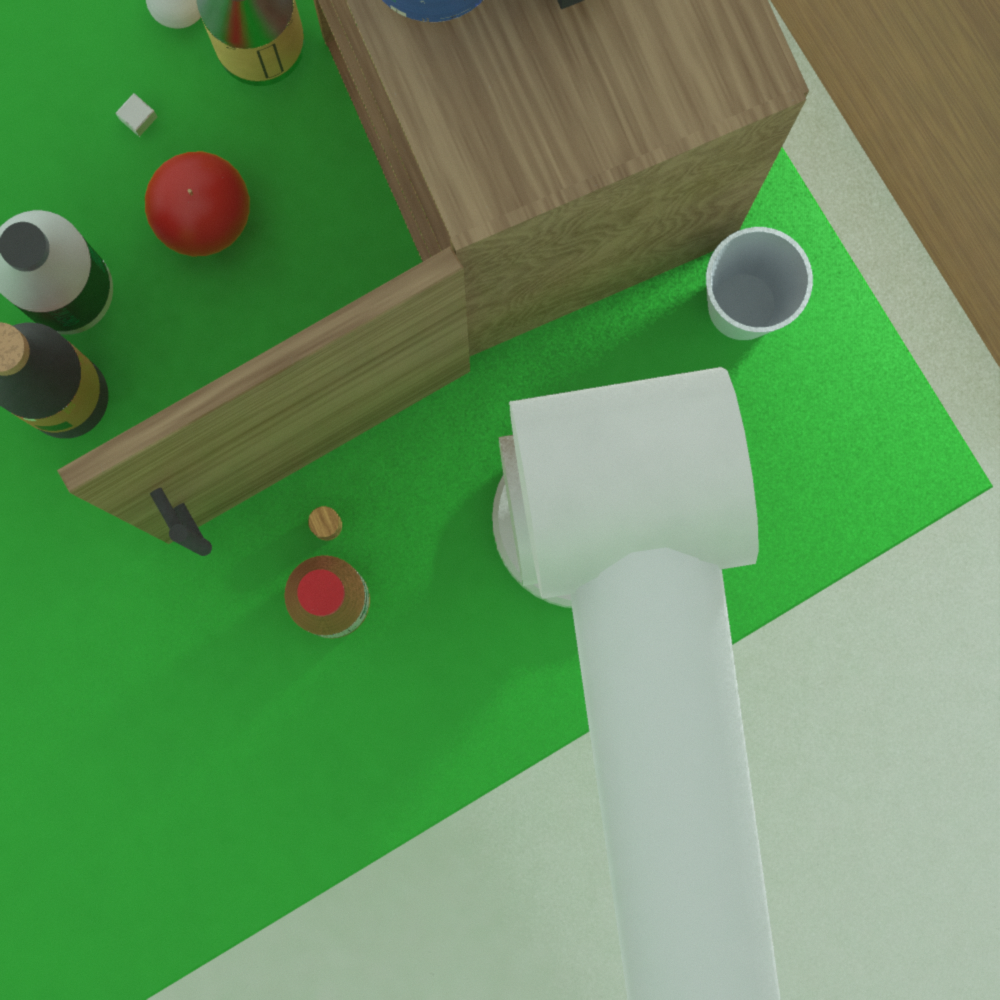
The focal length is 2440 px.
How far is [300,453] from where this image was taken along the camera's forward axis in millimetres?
1632

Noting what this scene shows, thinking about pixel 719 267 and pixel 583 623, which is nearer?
pixel 583 623

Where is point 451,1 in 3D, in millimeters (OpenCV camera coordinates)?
(-25, -262, 1283)

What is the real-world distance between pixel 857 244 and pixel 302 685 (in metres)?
1.004

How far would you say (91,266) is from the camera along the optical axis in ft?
5.324

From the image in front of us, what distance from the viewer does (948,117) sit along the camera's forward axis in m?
2.162

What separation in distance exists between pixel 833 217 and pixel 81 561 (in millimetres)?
1051

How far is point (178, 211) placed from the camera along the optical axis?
1.655 metres

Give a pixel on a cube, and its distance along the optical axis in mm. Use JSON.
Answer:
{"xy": [136, 115], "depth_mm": 1707}

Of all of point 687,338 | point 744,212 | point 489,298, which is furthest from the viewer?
point 687,338

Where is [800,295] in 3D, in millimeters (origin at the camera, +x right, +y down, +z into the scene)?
(200, -136, 1629)

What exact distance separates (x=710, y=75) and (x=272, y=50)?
43.2 centimetres

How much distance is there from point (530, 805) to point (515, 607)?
761 millimetres

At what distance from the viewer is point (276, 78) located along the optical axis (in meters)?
1.718

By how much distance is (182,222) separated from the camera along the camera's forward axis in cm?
165.7

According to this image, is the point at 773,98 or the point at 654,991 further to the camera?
the point at 773,98

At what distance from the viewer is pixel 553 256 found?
4.786 feet

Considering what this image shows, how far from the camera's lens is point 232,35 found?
161.1 cm
